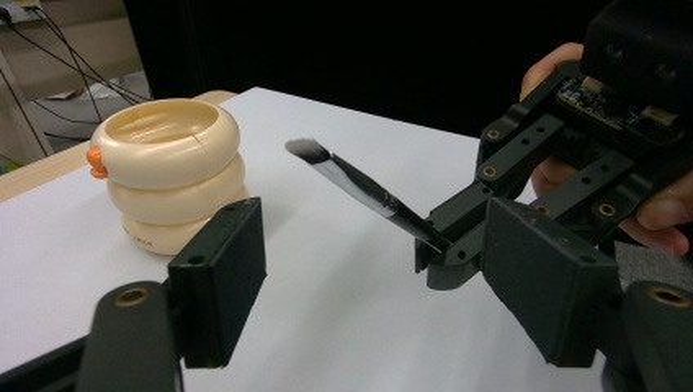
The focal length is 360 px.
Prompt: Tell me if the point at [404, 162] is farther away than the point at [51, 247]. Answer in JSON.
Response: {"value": true}

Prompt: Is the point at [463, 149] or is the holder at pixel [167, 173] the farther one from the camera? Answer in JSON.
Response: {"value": "point at [463, 149]"}

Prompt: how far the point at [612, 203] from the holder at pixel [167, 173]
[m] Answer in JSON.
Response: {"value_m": 0.241}

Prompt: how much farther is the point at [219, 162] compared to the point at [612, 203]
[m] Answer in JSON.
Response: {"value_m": 0.124}

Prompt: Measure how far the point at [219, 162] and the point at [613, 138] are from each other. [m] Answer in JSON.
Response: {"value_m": 0.230}

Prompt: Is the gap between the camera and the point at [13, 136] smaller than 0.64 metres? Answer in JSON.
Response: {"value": false}

